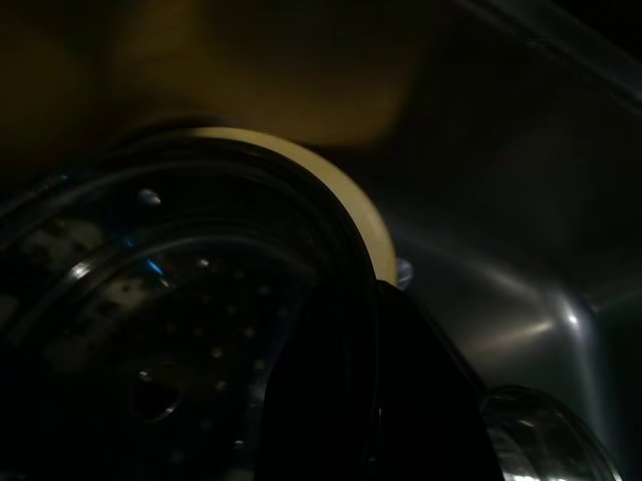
Which sits closer to the camera, pixel (599, 390) or pixel (574, 58), in this frame?
Answer:
Looking at pixel (599, 390) and pixel (574, 58), what sits nearer the lens is pixel (574, 58).
What is the distance between pixel (52, 347) and pixel (588, 325), measured point to point? Measure in millimetres.
Answer:
The vector from pixel (52, 347) to pixel (588, 325) has a length of 392 millimeters.
How far apart, point to point, are pixel (599, 390) and pixel (596, 59)? Measure in millimetres.
Answer:
Measured point to point, pixel (599, 390) and pixel (596, 59) are 260 millimeters apart.
Camera distance of pixel (588, 325)? Measure in millimetres.
Answer:
From the lens, pixel (588, 325) is about 352 millimeters away.
Guess how far pixel (592, 83) is from the lens. Measure in millimetres.
Answer:
The z-distance from the camera to pixel (592, 83) is 246 millimeters.
Verify: pixel (596, 59) has smaller depth from the camera than pixel (52, 347). Return a boolean.
Answer:
False
